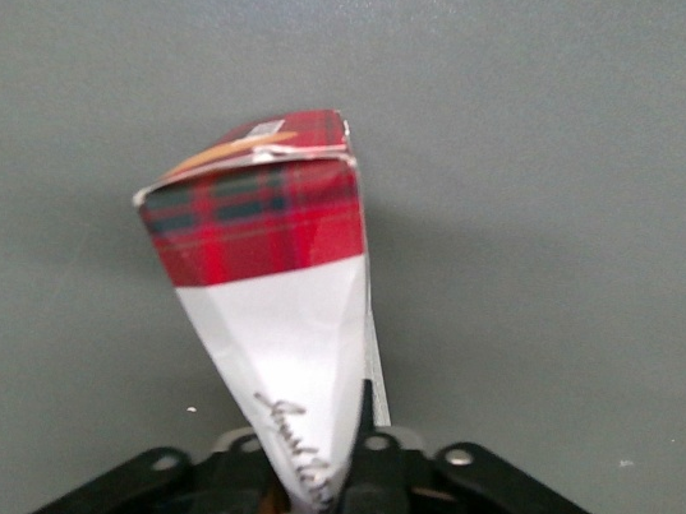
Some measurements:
- How far is the surface at 616,495 away from the surface at 507,285? Round it.
- 5 in
- How far from the camera would you say the surface at 604,46 is? Round it.
- 7 in
- what depth is the surface at 466,424 at
Round it.
- 9 in
- Which one is deeper in the image, the surface at 616,495 or the surface at 507,285?
- the surface at 616,495
- How far from the camera would you say the surface at 31,490 is? Round it.
- 9 in
- So how far is the surface at 466,424 from the surface at 31,490? Round it.
- 8 in
- Say the depth of the surface at 542,343. Round it.
- 9 in
